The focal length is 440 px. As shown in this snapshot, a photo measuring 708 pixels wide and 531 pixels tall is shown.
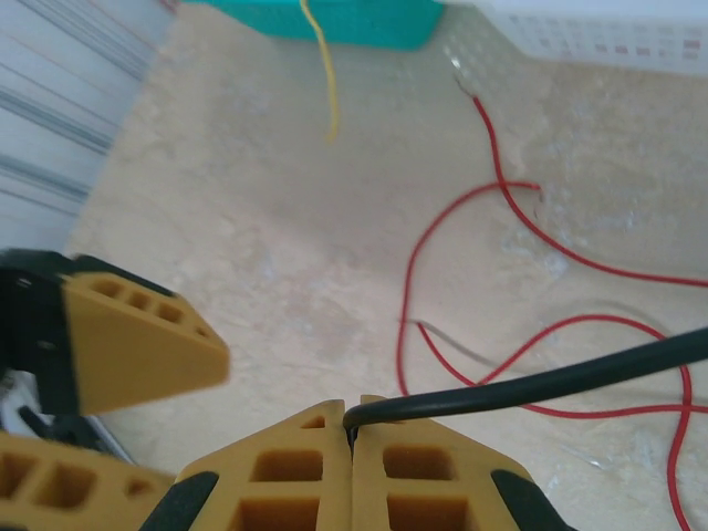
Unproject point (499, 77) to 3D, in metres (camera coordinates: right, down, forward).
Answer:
(0.104, -0.129, 0.303)

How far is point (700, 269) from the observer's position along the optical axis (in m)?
0.222

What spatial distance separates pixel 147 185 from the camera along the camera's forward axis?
49.0 centimetres

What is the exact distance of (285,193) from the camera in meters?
0.379

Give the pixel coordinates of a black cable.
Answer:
(531, 387)

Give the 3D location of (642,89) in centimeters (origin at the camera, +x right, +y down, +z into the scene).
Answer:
(17.2, -10.3, 25.6)

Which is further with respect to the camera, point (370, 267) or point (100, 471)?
point (370, 267)

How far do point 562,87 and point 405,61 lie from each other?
125 millimetres

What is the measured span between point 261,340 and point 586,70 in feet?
0.985

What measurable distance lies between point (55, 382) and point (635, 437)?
265mm

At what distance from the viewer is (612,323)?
235 millimetres

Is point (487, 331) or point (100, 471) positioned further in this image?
point (487, 331)

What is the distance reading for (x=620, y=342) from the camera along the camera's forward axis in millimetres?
231

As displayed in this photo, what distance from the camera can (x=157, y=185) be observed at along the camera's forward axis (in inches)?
18.89

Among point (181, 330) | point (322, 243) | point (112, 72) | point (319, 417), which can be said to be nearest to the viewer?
point (319, 417)

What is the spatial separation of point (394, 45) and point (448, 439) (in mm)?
338

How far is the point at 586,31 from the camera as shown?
218 millimetres

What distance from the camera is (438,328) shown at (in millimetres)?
284
